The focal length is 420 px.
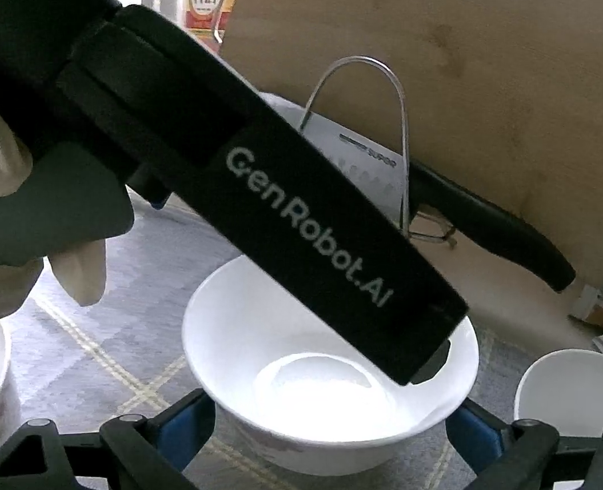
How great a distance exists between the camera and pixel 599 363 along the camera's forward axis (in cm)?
17.6

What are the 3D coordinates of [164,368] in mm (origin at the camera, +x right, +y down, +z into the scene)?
(-78, 67, 222)

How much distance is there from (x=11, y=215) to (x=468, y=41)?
28.3cm

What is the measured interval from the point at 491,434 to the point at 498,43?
25.7cm

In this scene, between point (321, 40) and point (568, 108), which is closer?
point (568, 108)

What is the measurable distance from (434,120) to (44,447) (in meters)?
0.280

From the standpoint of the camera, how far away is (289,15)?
1.030 ft

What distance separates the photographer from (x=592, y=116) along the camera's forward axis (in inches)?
8.78

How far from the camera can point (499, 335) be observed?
0.260 m

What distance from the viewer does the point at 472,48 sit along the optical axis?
255mm

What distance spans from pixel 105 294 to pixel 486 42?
31.1 centimetres

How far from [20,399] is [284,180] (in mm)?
224

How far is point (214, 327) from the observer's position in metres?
0.144

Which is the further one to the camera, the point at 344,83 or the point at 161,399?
the point at 344,83

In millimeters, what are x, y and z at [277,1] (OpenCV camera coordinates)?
(-23, -207, 318)

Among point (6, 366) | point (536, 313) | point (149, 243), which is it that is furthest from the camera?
point (149, 243)

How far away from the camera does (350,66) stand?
0.964ft

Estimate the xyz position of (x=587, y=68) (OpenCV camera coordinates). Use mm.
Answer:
(185, -125, 219)

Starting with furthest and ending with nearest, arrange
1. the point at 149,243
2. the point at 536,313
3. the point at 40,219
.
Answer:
the point at 149,243, the point at 536,313, the point at 40,219

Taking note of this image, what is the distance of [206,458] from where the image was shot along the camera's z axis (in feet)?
0.584

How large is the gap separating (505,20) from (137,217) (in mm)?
329

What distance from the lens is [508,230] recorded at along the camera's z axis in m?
0.243
